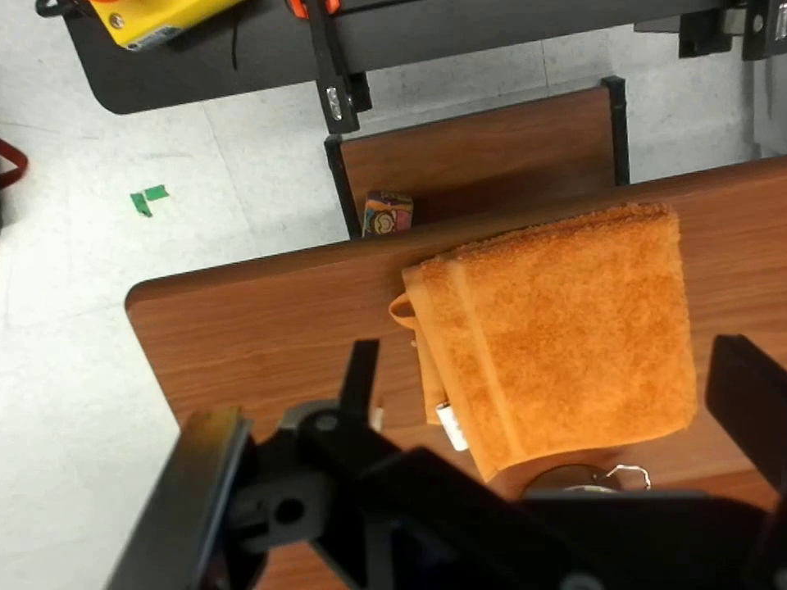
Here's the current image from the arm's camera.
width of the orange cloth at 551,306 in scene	17.6 centimeters
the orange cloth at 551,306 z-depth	40.6 centimeters
